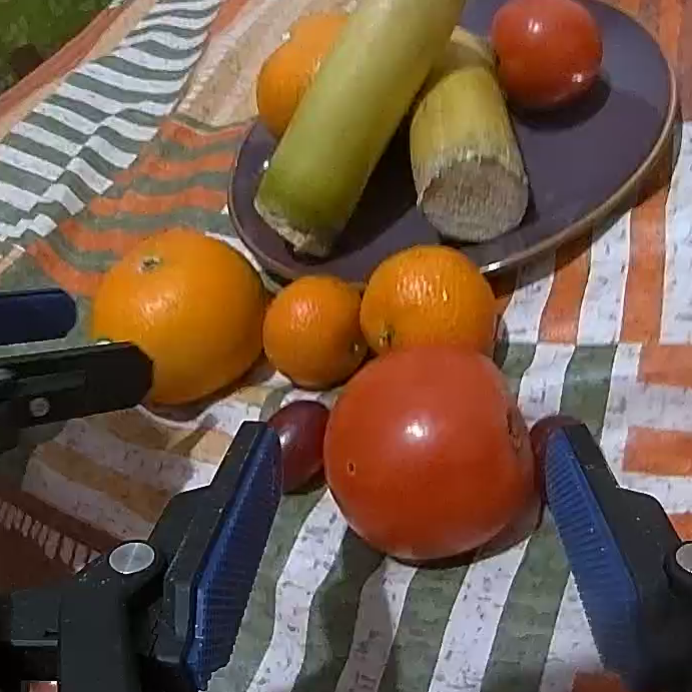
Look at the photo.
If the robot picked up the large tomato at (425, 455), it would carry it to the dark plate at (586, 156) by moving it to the right in the frame.
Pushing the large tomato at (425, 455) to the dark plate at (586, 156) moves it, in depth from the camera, farther
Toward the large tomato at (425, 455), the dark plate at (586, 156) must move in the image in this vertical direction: down.
